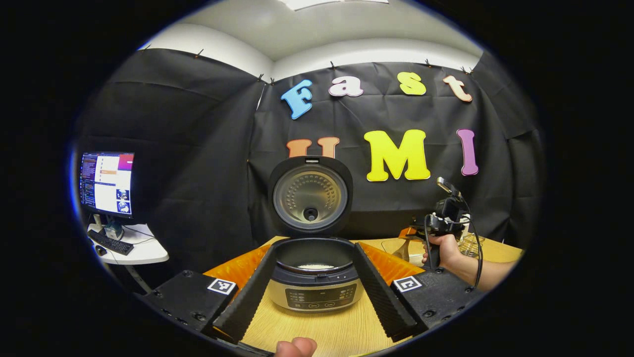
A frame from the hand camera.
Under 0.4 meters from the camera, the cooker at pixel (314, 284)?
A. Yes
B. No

A.

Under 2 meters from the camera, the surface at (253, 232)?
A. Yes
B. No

A.

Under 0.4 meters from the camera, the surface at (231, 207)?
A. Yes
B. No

B.

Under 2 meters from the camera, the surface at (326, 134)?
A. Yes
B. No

A.

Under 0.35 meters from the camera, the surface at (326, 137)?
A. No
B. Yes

A.

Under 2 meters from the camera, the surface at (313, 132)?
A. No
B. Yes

B.

